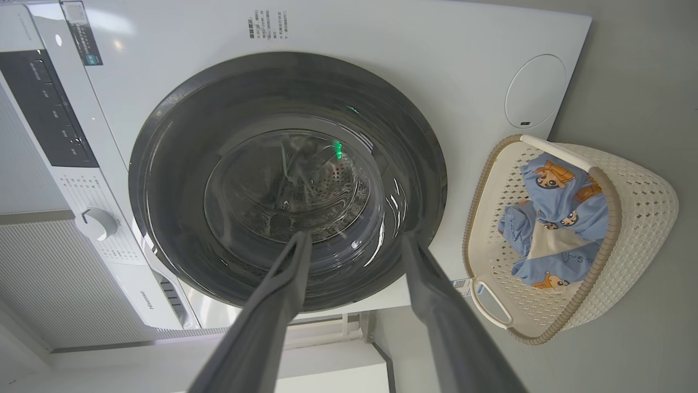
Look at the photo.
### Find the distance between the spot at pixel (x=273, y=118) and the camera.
14.5in.

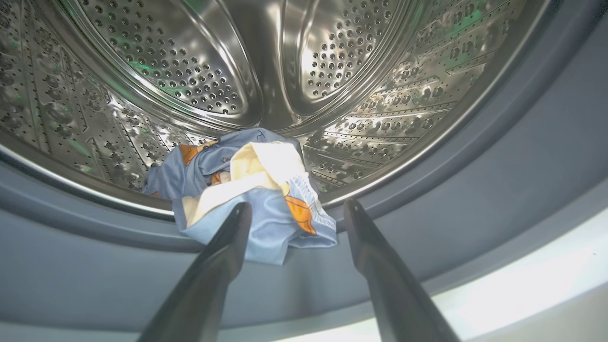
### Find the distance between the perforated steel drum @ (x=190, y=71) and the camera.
14.8in.

